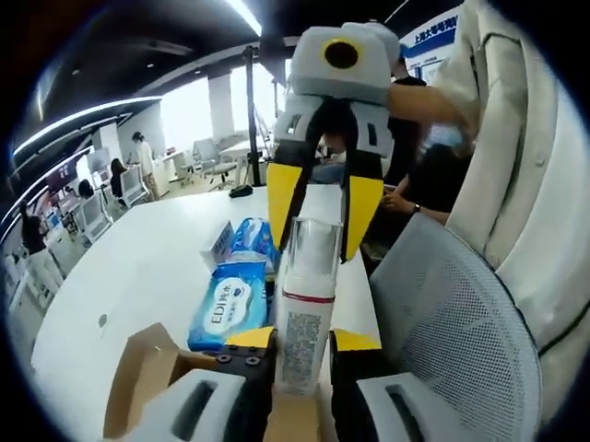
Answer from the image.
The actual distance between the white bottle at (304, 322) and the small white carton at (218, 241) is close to 34.0 cm.
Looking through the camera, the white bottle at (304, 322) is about 9.5 cm away.
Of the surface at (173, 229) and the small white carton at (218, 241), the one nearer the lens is the small white carton at (218, 241).
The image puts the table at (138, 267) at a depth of 39.5 cm.
